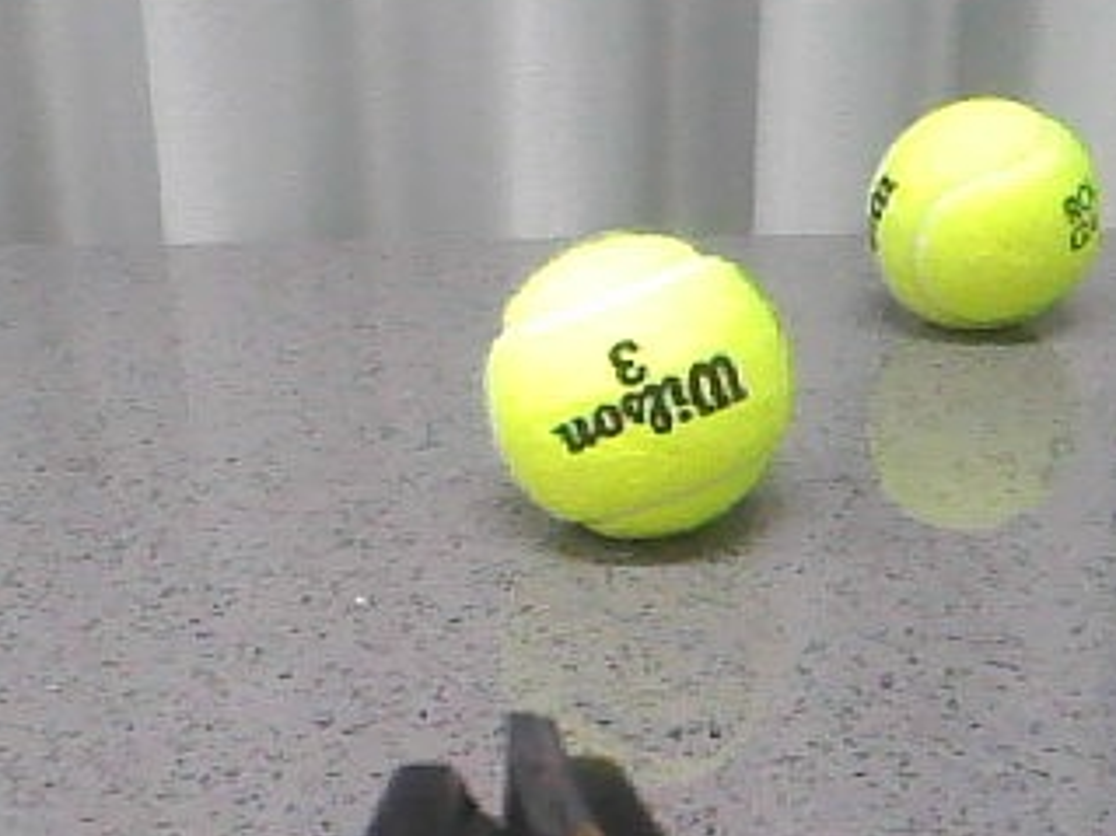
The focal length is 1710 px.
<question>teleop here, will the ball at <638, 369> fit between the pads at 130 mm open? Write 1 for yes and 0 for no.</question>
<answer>1</answer>
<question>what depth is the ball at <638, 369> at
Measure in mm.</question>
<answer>375</answer>
